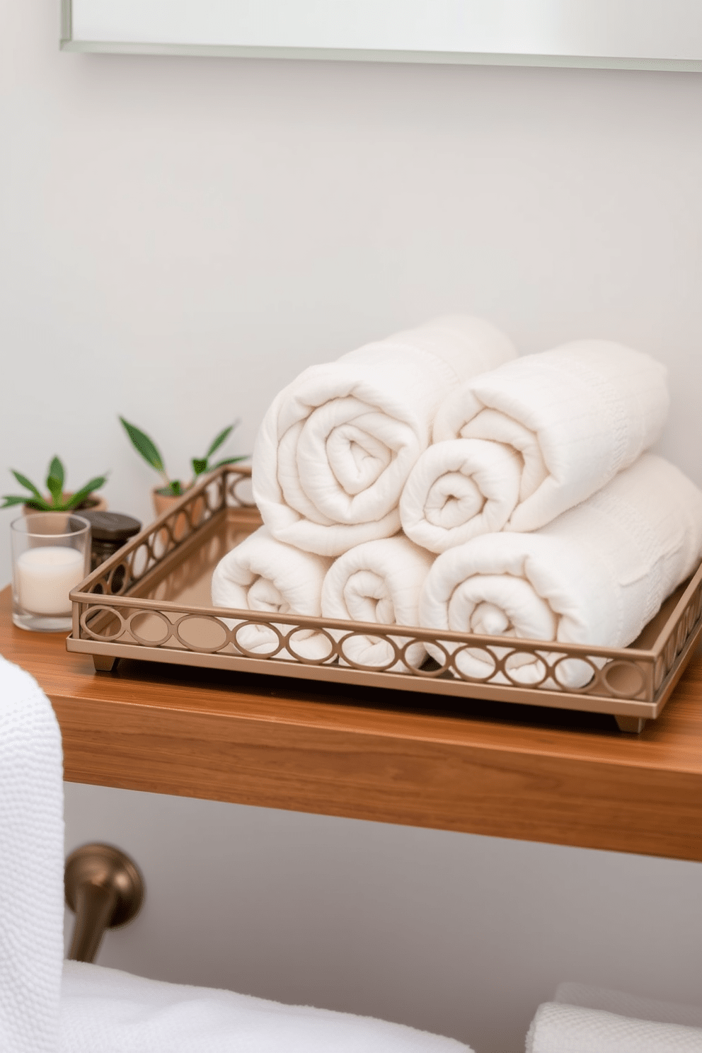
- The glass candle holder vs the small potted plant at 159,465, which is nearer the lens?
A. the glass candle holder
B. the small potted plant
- A
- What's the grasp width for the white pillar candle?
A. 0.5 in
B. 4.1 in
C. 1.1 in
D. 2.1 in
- D
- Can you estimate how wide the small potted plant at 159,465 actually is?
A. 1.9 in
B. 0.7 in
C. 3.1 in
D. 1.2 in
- C
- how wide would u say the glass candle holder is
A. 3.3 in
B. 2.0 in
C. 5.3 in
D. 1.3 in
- B
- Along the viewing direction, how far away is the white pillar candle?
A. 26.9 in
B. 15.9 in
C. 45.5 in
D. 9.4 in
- C
